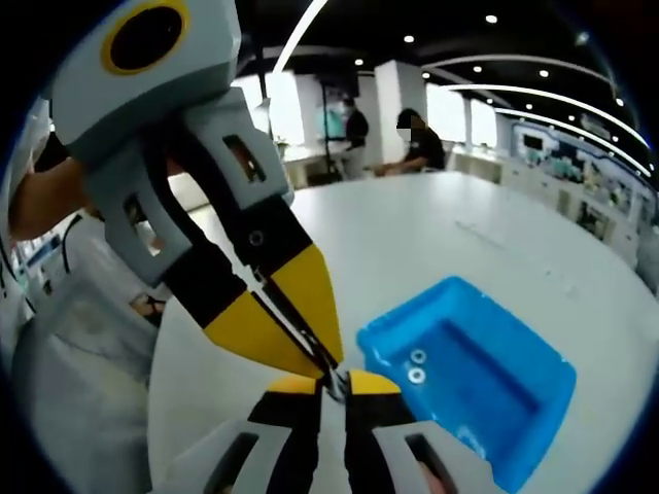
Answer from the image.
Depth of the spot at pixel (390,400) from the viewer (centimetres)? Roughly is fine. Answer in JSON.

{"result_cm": 7}

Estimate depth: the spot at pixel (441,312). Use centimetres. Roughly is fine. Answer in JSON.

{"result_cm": 20}

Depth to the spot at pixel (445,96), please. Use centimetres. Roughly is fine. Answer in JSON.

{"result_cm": 304}

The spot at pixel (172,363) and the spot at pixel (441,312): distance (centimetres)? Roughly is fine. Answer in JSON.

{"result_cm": 30}

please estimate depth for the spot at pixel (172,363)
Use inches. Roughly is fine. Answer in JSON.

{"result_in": 7}

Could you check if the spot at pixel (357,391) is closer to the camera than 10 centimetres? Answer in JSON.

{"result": true}

